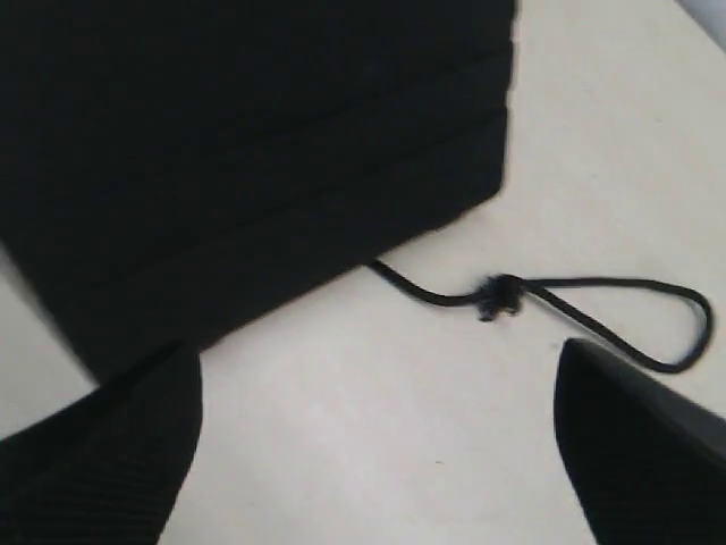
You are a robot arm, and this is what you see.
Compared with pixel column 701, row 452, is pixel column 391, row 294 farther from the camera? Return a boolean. True
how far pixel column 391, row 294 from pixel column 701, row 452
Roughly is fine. 29 cm.
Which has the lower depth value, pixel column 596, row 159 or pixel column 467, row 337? Pixel column 467, row 337.
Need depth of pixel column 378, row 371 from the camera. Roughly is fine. 35 cm.
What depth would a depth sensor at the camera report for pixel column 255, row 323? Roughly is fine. 33 cm.
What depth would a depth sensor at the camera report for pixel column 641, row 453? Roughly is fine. 9 cm.
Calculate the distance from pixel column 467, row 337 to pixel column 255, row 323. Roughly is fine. 14 cm.
